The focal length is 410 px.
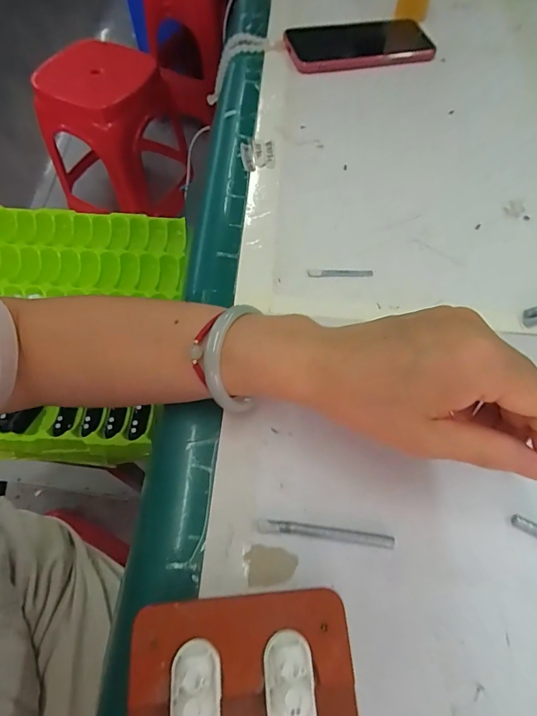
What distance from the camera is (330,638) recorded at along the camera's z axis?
0.620 ft

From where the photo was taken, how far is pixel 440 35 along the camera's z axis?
48.2 centimetres

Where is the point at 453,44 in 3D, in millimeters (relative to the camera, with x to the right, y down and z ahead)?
(217, -369, 481)

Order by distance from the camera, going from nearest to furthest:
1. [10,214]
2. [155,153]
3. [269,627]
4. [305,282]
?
[269,627], [305,282], [10,214], [155,153]

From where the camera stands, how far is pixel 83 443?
1.672ft

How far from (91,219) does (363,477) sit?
640 mm

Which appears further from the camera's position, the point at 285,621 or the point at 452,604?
the point at 452,604

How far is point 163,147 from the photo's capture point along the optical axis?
1.499 metres

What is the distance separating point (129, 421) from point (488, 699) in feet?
1.438

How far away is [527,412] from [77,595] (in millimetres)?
391

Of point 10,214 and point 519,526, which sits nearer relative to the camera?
point 519,526

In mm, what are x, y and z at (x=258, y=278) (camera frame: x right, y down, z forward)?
(-8, -59, 303)

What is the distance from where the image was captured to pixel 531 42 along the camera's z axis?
0.494 metres

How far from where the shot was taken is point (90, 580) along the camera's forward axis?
38.3 centimetres

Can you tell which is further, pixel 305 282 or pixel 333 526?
pixel 305 282

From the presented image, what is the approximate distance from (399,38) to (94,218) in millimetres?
507

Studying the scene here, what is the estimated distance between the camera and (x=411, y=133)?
1.301 feet

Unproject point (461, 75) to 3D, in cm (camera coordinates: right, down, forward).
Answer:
(21.4, -31.4, 45.4)

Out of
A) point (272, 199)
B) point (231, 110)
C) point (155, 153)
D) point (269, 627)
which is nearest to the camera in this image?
point (269, 627)

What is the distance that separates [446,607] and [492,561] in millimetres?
36

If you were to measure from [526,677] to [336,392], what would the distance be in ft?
0.553

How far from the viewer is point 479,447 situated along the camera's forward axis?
18.8cm

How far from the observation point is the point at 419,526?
0.746 ft
